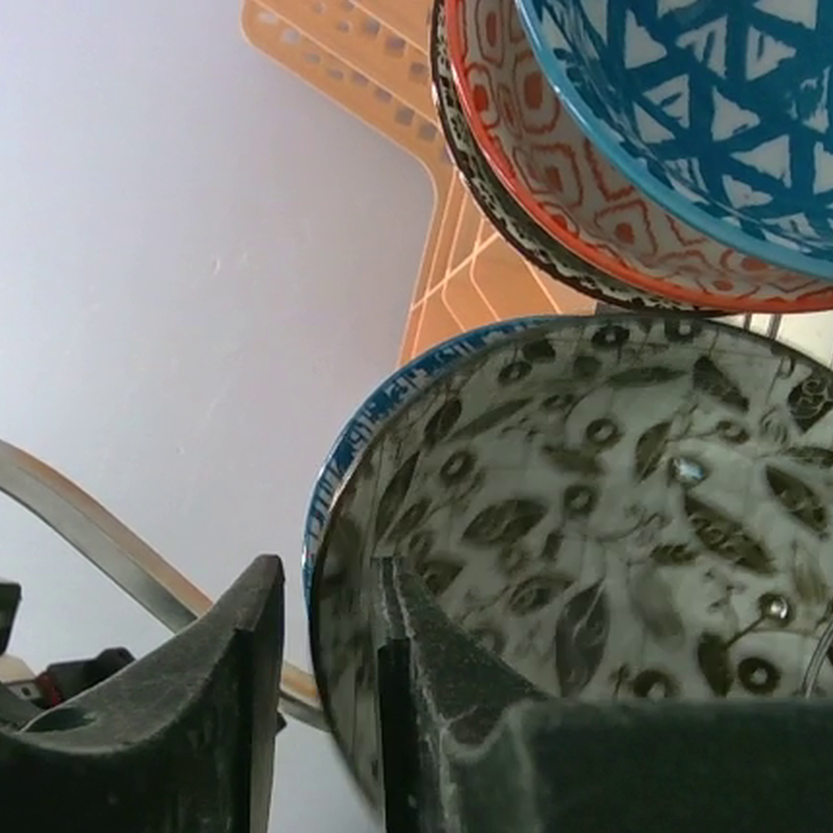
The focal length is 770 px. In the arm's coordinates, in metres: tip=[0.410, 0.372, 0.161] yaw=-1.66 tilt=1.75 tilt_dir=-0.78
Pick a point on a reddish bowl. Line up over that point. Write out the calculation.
Reddish bowl: at (556, 157)
Spot straight below the gripper: (331, 562)
Offset right in the picture ≈ 0.083 m
Offset up in the picture ≈ 0.001 m
Picture right, in the arm's axes = (cos(yaw), sin(yaw)) = (cos(-1.66), sin(-1.66)) = (-0.089, -0.996)
Picture up, in the arm's axes = (-sin(yaw), cos(yaw)) = (0.996, -0.089)
Move = offset right × picture right + offset up × picture up = 0.083 × (-0.089, -0.996) + 0.001 × (0.996, -0.089) = (-0.006, -0.083) m
Goal = tip + move = (0.410, 0.372) + (-0.006, -0.083) = (0.404, 0.289) m
Length of the move = √((-0.006)² + (-0.083)²) = 0.083 m
Lined up before the move (within 0.02 m)? 0.083 ≥ 0.02, so no
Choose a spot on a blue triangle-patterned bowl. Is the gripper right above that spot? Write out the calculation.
Blue triangle-patterned bowl: at (789, 117)
Spot straight below the gripper: (331, 562)
Offset right in the picture ≈ 0.102 m
Offset up in the picture ≈ 0.002 m
Picture right, in the arm's axes = (cos(yaw), sin(yaw)) = (cos(-1.66), sin(-1.66)) = (-0.089, -0.996)
Picture up, in the arm's axes = (-sin(yaw), cos(yaw)) = (0.996, -0.089)
Move = offset right × picture right + offset up × picture up = 0.102 × (-0.089, -0.996) + 0.002 × (0.996, -0.089) = (-0.007, -0.102) m
Goal = tip + move = (0.410, 0.372) + (-0.007, -0.102) = (0.403, 0.270) m
Length of the move = √((-0.007)² + (-0.102)²) = 0.102 m
Lined up (within 0.02 m)? 0.102 ≥ 0.02, so no
